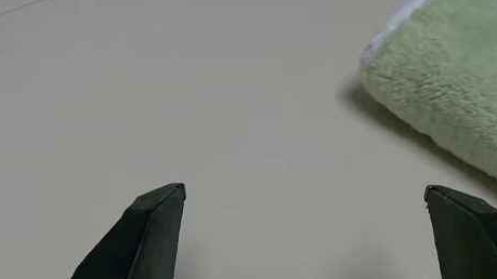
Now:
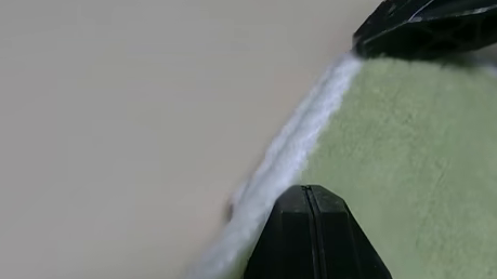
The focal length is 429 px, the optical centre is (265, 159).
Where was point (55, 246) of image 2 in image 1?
[293, 48]
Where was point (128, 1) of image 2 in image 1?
out of view
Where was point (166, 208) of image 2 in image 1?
[359, 43]
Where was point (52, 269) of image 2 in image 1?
[291, 56]
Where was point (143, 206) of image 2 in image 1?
[345, 40]
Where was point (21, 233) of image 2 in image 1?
[273, 40]
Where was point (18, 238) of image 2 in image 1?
[272, 42]
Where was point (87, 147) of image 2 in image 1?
[310, 13]
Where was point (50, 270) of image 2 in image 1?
[290, 56]
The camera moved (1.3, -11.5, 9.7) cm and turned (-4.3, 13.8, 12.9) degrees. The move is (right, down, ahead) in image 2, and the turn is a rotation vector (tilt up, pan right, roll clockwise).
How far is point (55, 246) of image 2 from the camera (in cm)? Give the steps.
In image 1: (293, 48)
Lens distortion: small
Corrected for the turn = (293, 48) rotated by (4.3, -13.8, -12.9) degrees = (158, 19)
Shift in y = 19 − 246 = -227 px
Pixels from centre = 19 − 159 = -140 px
Depth = (focal length × move down − pixels from centre × move ahead) / shift = (429 × (-11.5) − (-140) × 9.7) / (-227) = (-4933.5 − (-1358)) / (-227) = -3575.5 / (-227) = 15.8 cm
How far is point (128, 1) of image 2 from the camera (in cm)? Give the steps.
In image 1: out of view, so can't triangulate
Estimated depth ≈ 26.4 cm
